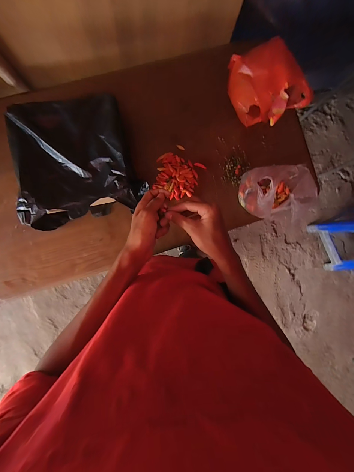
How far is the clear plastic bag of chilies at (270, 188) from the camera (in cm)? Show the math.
Endpoints: (238, 194), (318, 194)
Physical size: about 23.3 cm
Apparent size = 318 - 238 = 80 px
Focal length: about 210 px
Depth = focal length * physical size / apparent size = 210 * 23.3 / 80 = 61.2 cm
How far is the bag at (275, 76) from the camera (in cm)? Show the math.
Endpoints: (236, 54), (272, 126)
Physical size: about 25.0 cm
Apparent size = sqrt((272 - 236)^2 + (126 - 54)^2) = 80 px
Depth = focal length * physical size / apparent size = 210 * 25.0 / 80 = 65.6 cm
